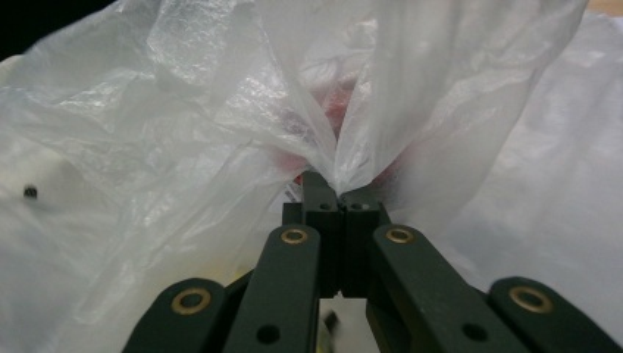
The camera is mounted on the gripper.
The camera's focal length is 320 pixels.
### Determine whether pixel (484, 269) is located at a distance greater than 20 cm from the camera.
No

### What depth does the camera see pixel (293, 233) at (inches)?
2.8 in

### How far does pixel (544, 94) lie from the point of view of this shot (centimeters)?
22.9 cm

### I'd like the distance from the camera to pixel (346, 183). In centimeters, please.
9.4 cm

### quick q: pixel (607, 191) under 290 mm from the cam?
Yes

